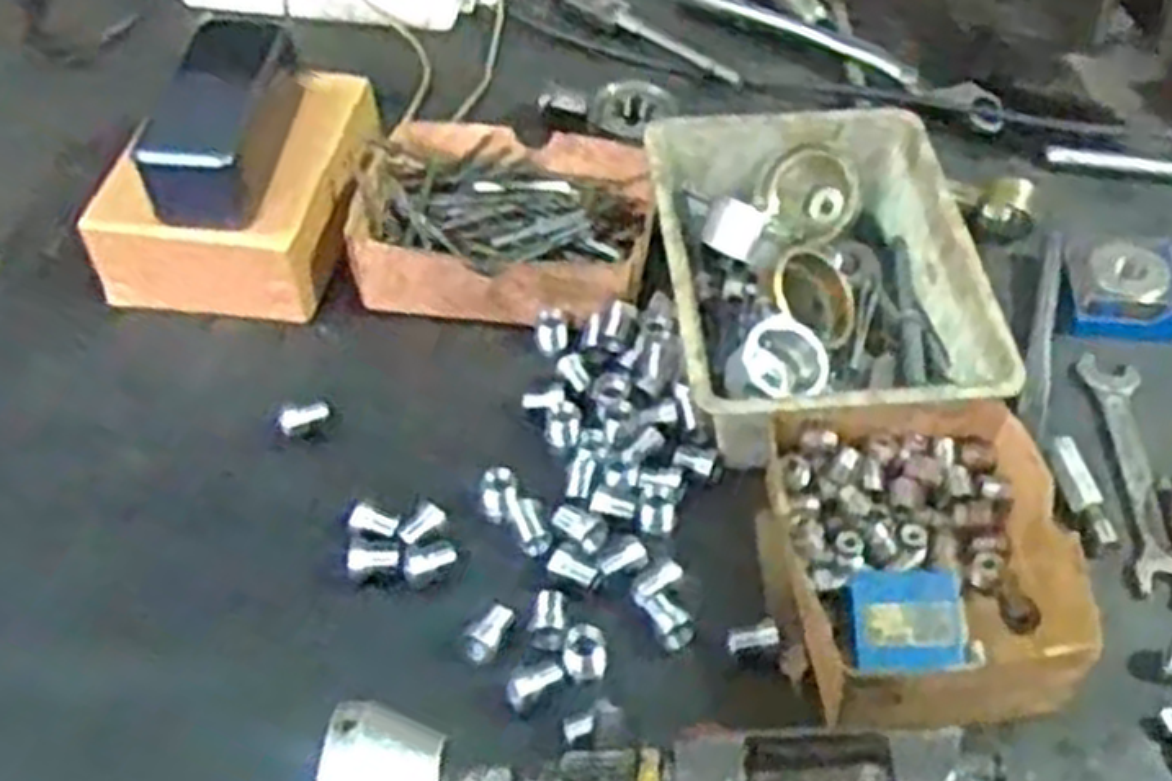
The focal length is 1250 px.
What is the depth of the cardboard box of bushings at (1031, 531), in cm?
61.0
